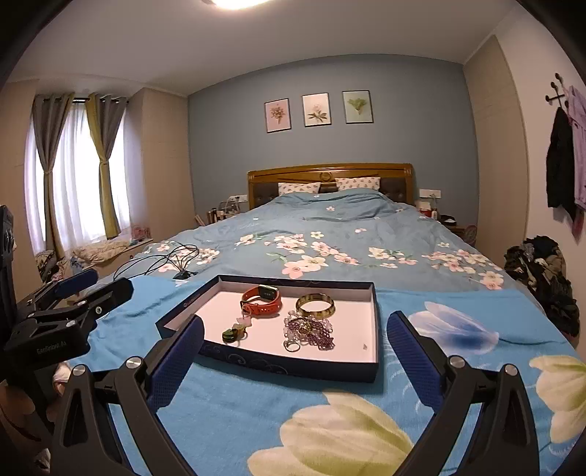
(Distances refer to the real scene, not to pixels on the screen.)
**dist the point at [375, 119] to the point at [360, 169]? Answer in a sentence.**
They're about 0.60 meters apart.

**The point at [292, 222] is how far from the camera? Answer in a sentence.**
I'd estimate 1.20 meters.

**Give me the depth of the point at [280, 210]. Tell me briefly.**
Looks like 1.83 meters.

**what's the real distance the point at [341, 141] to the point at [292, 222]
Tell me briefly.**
Looks like 1.48 meters.

